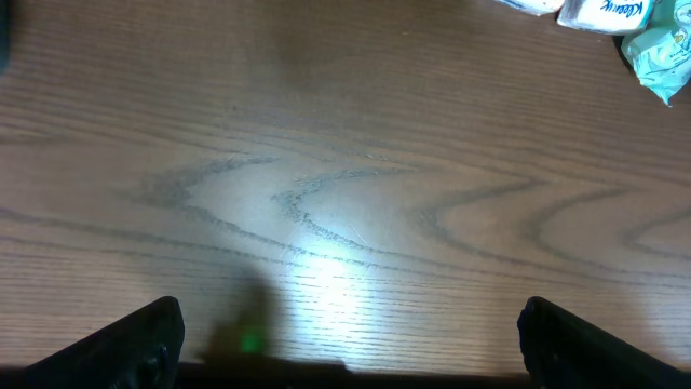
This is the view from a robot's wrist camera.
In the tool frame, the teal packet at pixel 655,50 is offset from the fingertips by 0.218 m to the right, 0.056 m up and 0.195 m forward.
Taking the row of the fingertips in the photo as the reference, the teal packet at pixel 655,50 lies above it.
